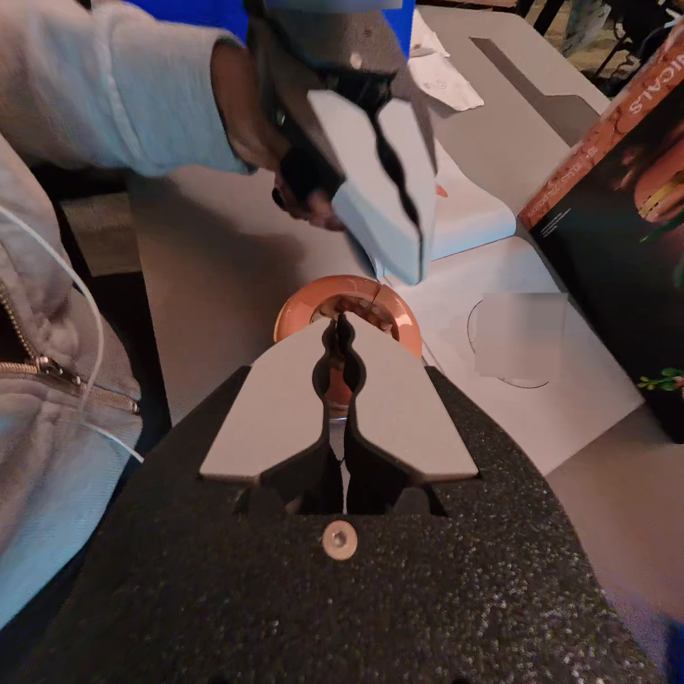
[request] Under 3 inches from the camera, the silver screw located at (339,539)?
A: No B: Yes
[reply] B
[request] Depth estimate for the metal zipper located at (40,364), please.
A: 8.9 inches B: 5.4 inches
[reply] B
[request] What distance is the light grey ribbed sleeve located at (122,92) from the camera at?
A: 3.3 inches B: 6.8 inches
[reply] B
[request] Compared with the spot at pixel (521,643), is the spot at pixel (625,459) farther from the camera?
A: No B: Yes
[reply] B
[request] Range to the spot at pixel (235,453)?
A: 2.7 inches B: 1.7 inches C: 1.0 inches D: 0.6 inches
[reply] A
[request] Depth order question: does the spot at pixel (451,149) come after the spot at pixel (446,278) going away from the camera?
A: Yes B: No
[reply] A
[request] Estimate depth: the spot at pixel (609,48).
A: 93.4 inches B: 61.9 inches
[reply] A
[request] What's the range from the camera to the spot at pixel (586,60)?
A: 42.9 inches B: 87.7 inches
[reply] B
